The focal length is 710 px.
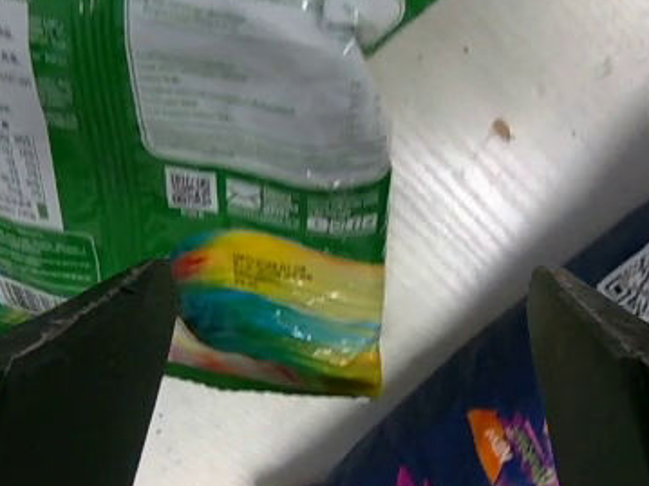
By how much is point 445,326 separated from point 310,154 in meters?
0.09

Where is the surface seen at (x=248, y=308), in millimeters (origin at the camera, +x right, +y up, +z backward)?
(-19, -17, -186)

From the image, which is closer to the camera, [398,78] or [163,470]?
[398,78]

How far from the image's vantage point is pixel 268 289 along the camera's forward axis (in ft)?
0.59

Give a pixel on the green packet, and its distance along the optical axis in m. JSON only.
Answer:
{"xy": [152, 67], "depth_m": 0.142}

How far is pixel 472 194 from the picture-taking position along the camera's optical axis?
7.62 inches

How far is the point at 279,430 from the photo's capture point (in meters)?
0.25

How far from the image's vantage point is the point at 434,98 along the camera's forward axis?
182 millimetres

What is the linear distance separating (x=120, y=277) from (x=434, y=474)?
0.367 ft

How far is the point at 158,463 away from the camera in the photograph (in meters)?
0.26

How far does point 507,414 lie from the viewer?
0.610ft

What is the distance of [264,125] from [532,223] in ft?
0.29

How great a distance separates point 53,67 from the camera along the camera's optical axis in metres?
0.15

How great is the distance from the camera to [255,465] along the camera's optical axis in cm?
25.6

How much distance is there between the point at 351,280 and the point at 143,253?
5.3cm

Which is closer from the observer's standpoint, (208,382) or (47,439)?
(47,439)

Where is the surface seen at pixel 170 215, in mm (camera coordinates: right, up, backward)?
(-36, 7, -172)

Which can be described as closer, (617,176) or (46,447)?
(46,447)
